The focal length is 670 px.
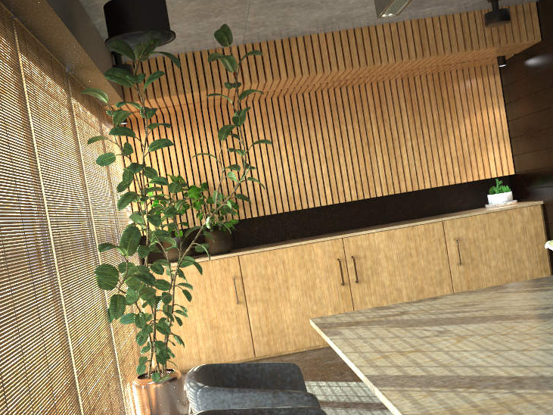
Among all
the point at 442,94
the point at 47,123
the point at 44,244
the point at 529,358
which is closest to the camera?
the point at 529,358

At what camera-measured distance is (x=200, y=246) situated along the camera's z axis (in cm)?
587

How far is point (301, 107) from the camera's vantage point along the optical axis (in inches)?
333

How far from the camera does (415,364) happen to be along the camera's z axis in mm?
2961

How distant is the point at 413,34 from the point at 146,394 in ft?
15.5

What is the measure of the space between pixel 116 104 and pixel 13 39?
3.66ft

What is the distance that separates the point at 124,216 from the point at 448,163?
162 inches

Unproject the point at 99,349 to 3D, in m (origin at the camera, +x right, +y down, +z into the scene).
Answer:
(-1.28, 1.02, 4.78)

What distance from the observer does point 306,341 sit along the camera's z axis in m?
7.81

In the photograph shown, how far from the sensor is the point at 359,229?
8.37 metres

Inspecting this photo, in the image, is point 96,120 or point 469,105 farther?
point 469,105

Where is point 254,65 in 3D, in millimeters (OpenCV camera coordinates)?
(-236, -1521, 7265)

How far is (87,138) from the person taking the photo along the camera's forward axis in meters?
5.85

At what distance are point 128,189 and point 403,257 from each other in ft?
11.2

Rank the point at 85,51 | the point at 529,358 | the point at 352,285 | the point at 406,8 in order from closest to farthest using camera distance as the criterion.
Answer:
1. the point at 529,358
2. the point at 85,51
3. the point at 406,8
4. the point at 352,285

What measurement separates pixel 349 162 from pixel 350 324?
458 cm

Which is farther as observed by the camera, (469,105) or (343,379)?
(469,105)

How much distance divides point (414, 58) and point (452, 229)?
2.05 metres

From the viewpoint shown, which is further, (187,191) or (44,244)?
(187,191)

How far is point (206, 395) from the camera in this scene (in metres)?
3.14

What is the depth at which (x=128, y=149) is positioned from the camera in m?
5.83

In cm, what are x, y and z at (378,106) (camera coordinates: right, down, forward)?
(129, -127, 854)

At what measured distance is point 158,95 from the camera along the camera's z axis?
7.16 metres
